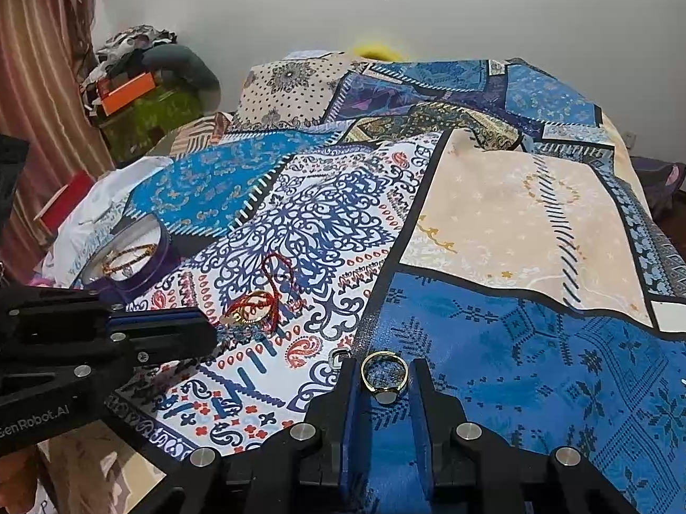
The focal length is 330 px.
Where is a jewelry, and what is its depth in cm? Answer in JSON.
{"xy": [384, 394], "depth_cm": 11.8}
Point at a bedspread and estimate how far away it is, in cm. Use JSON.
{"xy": [458, 213], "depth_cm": 21.5}
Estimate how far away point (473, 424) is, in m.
0.079
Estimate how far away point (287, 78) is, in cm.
54.3
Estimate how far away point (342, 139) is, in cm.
40.8
